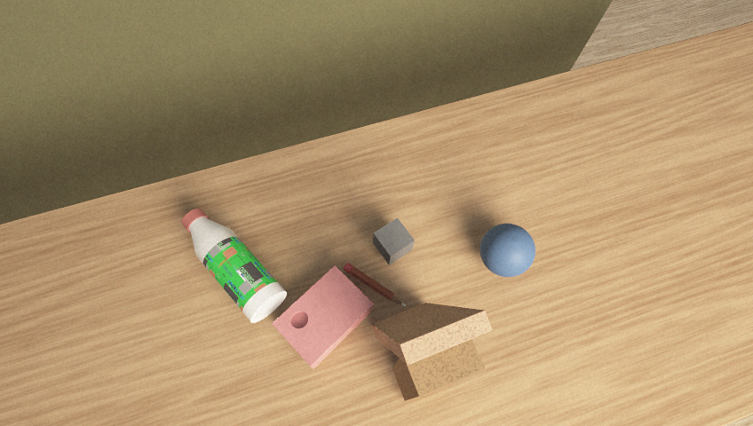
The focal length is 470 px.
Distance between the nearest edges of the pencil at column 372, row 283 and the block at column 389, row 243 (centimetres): 2.8 cm
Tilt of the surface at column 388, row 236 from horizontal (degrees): 0°
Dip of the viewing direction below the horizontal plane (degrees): 67°
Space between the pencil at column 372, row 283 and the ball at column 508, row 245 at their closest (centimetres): 11.0 cm
